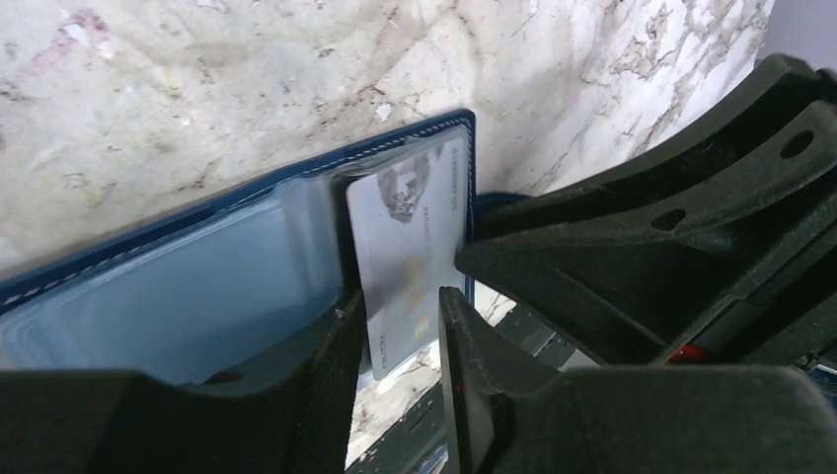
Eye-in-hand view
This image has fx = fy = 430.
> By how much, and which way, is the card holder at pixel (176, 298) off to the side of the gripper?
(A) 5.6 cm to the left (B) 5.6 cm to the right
A
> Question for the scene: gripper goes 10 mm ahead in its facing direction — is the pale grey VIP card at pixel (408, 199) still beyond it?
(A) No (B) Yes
B
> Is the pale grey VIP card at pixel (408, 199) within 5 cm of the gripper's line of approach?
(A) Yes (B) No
A
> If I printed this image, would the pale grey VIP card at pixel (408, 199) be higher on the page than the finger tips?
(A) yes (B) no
A
